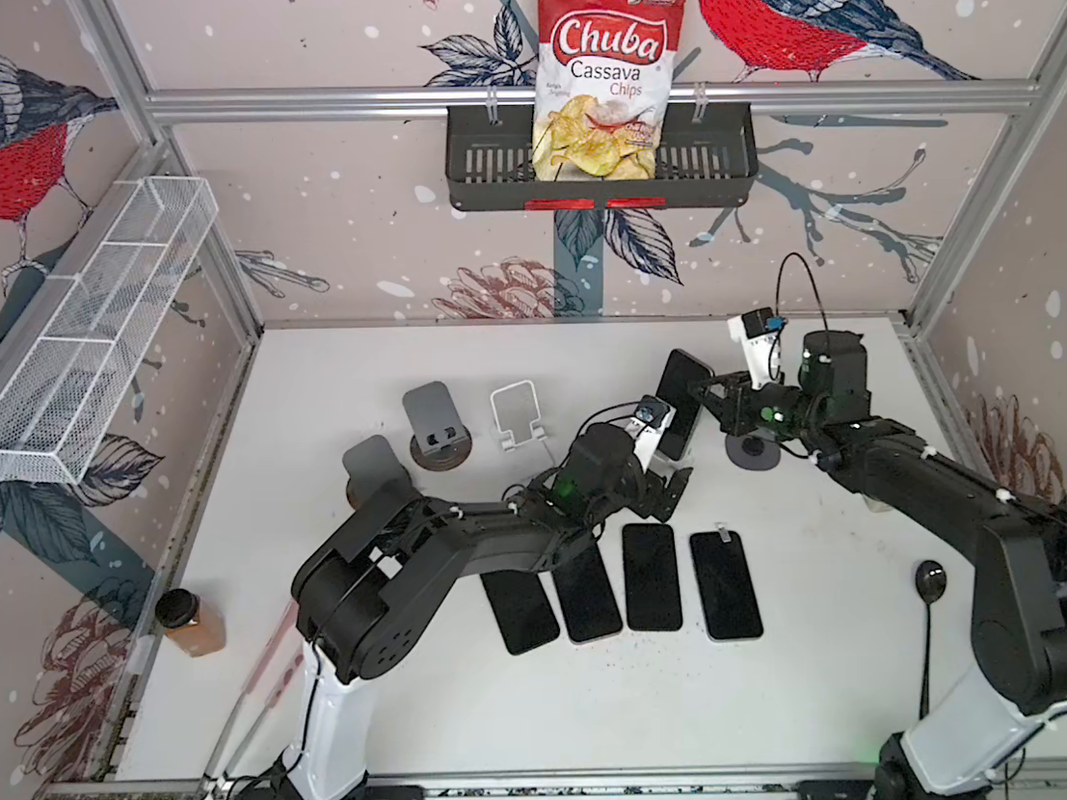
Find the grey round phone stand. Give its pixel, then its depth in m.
(757, 457), 1.058 m
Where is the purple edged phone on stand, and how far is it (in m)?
(589, 608), 0.902 m
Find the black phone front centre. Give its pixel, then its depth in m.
(721, 568), 0.976 m
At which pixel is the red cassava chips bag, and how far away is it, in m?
(598, 116), 0.880 m
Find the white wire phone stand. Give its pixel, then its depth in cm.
(516, 409), 99.7 cm
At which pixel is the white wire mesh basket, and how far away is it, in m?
(42, 416), 0.715 m
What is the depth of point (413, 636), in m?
0.536
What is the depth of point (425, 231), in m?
1.142
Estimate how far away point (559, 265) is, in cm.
121.0
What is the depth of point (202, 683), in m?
0.850
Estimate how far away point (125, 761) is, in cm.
79.8
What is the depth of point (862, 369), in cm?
72.5
